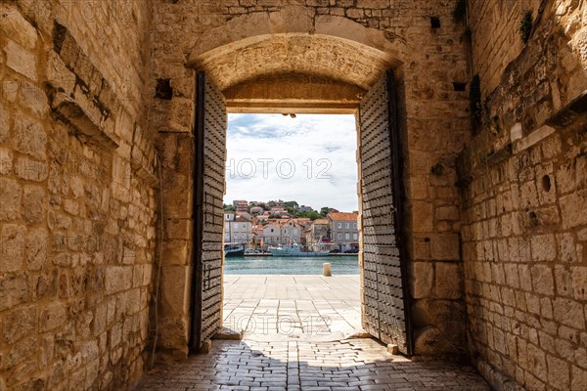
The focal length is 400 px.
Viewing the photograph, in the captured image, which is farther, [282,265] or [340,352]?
[282,265]

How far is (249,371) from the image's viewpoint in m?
4.00

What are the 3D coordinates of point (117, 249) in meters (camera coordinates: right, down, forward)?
(-1.43, 0.44, 3.26)

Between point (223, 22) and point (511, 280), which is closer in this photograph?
point (511, 280)

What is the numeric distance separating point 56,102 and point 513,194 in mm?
3281

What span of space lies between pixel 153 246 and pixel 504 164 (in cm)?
361

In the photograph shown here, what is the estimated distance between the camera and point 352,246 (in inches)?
2552

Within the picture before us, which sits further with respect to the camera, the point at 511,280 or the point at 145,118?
the point at 145,118

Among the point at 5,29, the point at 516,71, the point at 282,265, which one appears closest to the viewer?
the point at 5,29

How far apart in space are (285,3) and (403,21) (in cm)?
152

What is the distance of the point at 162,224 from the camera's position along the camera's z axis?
4.59 m

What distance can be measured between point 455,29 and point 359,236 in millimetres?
3083

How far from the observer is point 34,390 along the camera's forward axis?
77.6 inches

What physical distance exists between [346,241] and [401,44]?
60344mm

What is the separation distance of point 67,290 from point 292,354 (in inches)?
115

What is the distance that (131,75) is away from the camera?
4258mm

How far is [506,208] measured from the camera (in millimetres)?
3408

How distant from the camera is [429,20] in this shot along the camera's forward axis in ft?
16.7

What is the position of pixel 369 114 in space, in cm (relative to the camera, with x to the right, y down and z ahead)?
(105, -112, 557)

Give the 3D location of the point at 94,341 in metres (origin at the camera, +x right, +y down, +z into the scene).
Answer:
(-1.38, 1.01, 2.77)

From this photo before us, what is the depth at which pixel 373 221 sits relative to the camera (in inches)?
213

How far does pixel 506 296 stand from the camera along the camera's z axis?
3418 millimetres

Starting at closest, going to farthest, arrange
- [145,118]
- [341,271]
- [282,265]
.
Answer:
1. [145,118]
2. [341,271]
3. [282,265]
